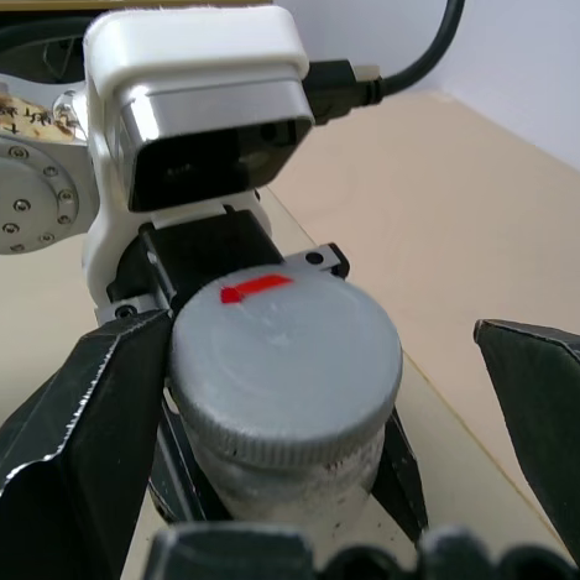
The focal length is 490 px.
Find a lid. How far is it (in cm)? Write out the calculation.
Pixel: (283, 354)
Edges: (171, 366), (401, 366)
Size in the image = 401 - 171 = 230 px
Physical size ~ 4.5 cm
Distance from the camera = focal length * physical size / size in the image = 490 * 4.5 / 230 = 9.6 cm
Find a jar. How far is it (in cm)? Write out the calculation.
Pixel: (281, 474)
Edges: (171, 376), (393, 407)
Size in the image = sqrt((393 - 171)**2 + (407 - 376)**2) = 224 px
Physical size ~ 4.2 cm
Distance from the camera = focal length * physical size / size in the image = 490 * 4.2 / 224 = 9.2 cm
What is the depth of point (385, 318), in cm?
10.6
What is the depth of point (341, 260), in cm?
15.7
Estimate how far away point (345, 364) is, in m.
0.095
